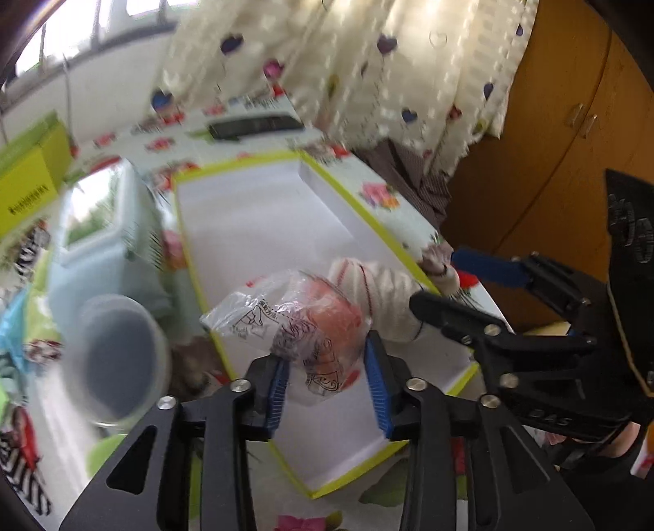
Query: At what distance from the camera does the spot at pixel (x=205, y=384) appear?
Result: 0.141 m
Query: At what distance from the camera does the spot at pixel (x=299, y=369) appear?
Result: 0.104 m
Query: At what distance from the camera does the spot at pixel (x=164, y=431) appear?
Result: 0.051 m
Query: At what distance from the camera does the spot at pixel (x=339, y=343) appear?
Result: 0.108 m
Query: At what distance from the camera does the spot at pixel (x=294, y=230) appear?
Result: 0.235 m
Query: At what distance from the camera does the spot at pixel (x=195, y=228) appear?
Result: 0.209 m
